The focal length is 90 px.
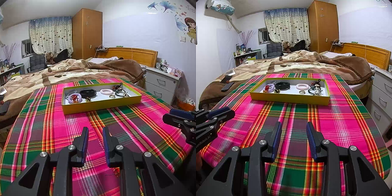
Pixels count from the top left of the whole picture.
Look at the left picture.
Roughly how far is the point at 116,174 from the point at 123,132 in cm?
10.6

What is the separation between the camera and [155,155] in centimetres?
13.7

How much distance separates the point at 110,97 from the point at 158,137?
232 mm

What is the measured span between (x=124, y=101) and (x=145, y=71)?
86.2 centimetres

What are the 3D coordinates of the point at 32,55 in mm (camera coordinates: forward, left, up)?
(1925, 1835, 1253)

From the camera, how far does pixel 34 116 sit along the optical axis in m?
0.243

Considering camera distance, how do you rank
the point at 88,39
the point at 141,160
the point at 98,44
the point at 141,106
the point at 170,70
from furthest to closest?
1. the point at 98,44
2. the point at 88,39
3. the point at 170,70
4. the point at 141,106
5. the point at 141,160

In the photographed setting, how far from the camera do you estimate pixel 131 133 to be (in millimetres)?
202

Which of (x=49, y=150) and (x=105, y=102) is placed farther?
(x=105, y=102)

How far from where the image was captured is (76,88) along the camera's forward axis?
1.289ft

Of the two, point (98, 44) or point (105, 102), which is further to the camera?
point (98, 44)

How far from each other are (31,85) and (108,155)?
2.881 feet

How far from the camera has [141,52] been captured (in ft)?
4.118

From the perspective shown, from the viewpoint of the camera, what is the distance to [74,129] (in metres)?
0.213

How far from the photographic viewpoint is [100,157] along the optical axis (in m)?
0.148

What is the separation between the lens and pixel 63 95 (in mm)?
341

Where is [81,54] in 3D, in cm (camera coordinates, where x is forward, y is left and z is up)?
(206.5, 39.9, 106.5)
